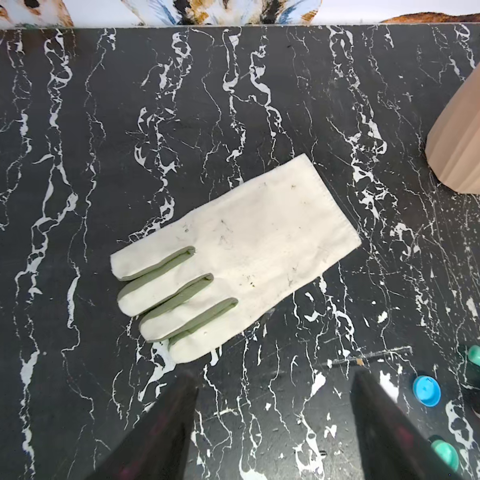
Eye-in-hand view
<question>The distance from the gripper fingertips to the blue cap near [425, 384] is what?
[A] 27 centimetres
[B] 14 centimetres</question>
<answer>[A] 27 centimetres</answer>
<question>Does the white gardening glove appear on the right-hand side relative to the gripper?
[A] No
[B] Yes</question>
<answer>[A] No</answer>
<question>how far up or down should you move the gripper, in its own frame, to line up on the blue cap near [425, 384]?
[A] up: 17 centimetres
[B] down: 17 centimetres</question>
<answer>[B] down: 17 centimetres</answer>
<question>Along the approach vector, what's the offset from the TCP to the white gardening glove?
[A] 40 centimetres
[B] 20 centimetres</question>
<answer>[B] 20 centimetres</answer>
